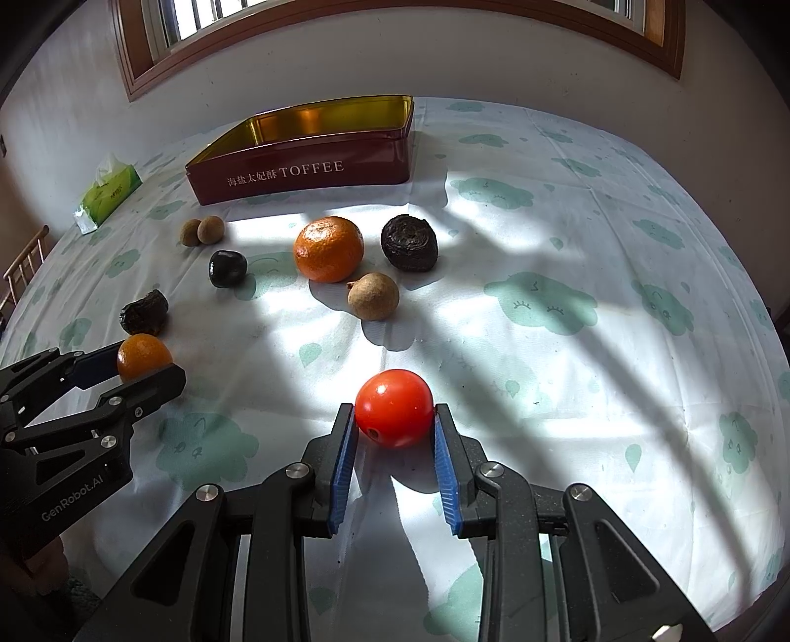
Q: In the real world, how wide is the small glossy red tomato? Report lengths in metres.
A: Roughly 0.029 m.
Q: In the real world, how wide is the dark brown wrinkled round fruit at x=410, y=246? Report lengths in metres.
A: Roughly 0.032 m.
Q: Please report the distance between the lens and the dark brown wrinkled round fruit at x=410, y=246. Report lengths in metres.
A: Roughly 0.167 m.
